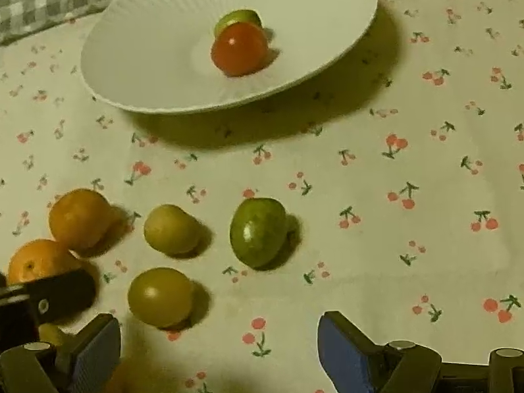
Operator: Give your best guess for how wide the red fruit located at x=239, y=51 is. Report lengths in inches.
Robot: 1.5 in.
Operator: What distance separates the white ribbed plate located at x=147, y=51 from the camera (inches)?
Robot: 13.9 in.
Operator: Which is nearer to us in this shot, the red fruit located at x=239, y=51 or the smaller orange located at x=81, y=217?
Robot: The smaller orange.
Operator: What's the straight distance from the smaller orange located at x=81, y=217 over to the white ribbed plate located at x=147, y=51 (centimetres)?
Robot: 15.6 cm.
